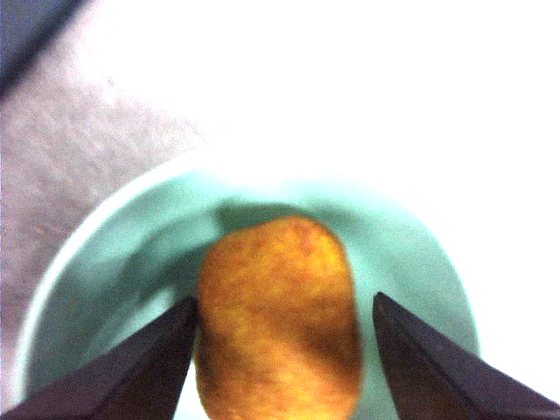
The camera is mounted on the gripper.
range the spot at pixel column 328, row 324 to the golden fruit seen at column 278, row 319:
1.4 centimeters
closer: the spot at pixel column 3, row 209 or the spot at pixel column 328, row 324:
The spot at pixel column 328, row 324
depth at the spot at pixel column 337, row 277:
11.5 centimeters
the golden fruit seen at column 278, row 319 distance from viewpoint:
10.7 centimeters
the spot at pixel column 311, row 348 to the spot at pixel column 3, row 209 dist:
12.0 centimeters
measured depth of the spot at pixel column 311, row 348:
10.6 centimeters
